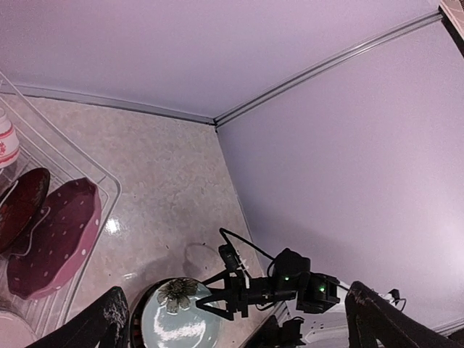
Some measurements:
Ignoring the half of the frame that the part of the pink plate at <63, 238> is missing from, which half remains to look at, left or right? Left
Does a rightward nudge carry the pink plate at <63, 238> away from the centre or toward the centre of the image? Toward the centre
